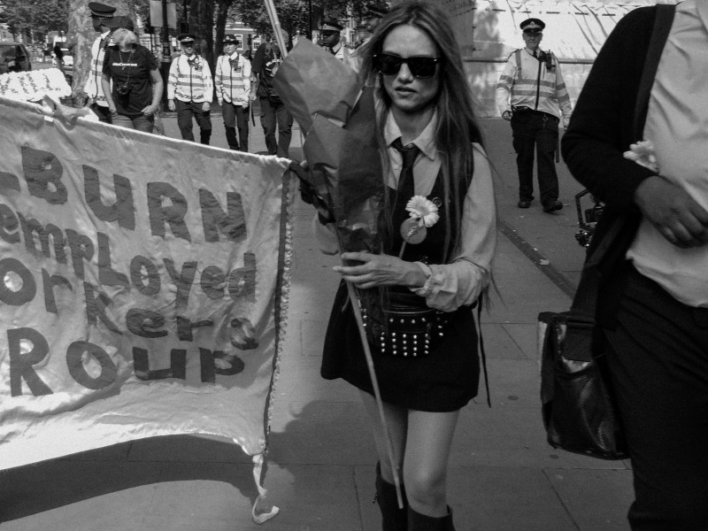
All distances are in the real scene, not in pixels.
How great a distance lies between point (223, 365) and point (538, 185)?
7768 millimetres

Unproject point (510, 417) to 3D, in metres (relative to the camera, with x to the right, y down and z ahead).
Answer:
(0.76, 0.74, 4.36)

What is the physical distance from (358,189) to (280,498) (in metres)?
1.67

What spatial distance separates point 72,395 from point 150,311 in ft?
1.35

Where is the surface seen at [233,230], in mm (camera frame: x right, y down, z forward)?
(-427, -124, 3132)

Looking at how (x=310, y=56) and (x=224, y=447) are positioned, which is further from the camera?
(x=224, y=447)

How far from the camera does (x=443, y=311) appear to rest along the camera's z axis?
243 cm

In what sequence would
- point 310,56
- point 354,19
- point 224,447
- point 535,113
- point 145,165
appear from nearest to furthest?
point 310,56 < point 145,165 < point 224,447 < point 535,113 < point 354,19

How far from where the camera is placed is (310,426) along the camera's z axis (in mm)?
4179

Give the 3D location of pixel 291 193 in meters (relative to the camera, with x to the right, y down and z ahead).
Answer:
(-0.22, -0.25, 3.13)

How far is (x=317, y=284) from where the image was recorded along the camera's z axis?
6670 mm

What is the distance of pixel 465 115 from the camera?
2.53m

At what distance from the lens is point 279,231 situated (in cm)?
314

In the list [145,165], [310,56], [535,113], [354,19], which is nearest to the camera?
[310,56]

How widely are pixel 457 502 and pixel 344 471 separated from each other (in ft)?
1.66

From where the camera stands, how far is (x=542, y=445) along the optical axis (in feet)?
13.3

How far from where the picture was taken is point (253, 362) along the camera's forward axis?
3261mm

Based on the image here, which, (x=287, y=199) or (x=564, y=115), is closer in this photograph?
(x=287, y=199)

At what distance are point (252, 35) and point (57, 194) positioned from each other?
1903 inches

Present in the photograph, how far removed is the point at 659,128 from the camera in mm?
2103

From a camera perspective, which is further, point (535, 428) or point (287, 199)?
point (535, 428)

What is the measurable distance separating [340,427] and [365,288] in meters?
1.92

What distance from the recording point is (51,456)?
313 centimetres
